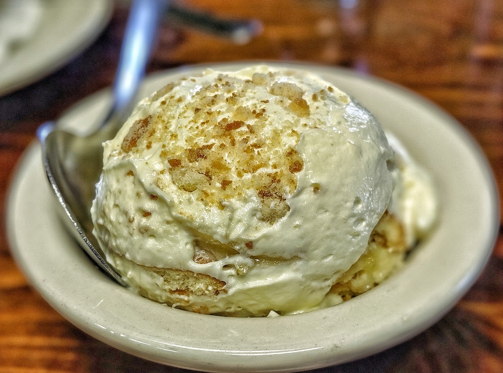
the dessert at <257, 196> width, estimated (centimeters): 9.0
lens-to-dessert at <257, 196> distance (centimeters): 19.4
